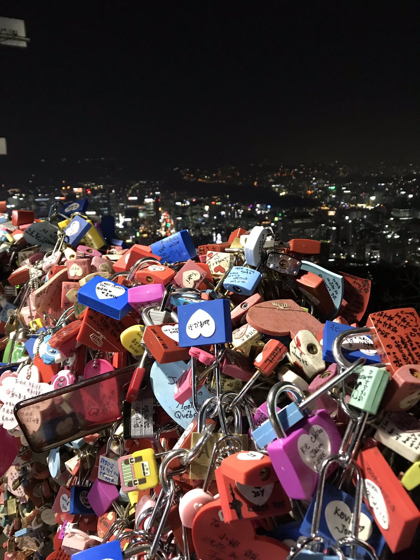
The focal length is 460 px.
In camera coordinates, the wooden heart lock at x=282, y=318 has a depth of 0.409 m.
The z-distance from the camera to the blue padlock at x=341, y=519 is 0.291 m.
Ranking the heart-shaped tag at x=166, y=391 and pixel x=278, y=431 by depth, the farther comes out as the heart-shaped tag at x=166, y=391.
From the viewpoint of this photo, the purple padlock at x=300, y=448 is 0.289 m away.
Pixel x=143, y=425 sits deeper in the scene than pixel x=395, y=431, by 0.139 m.
